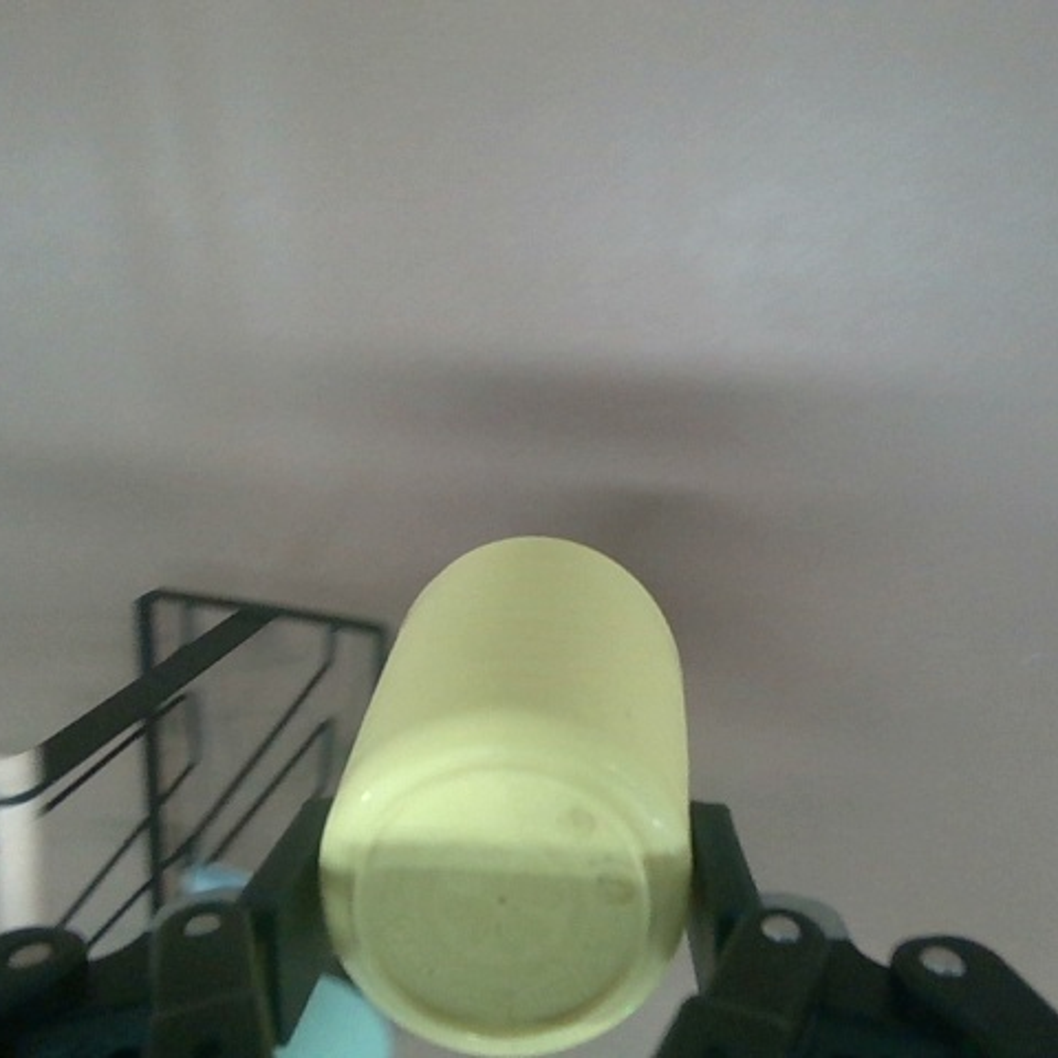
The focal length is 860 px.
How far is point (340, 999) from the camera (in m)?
0.385
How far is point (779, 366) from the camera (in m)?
0.367
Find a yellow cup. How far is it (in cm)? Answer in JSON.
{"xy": [508, 854], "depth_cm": 12.6}
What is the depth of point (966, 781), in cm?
40.3
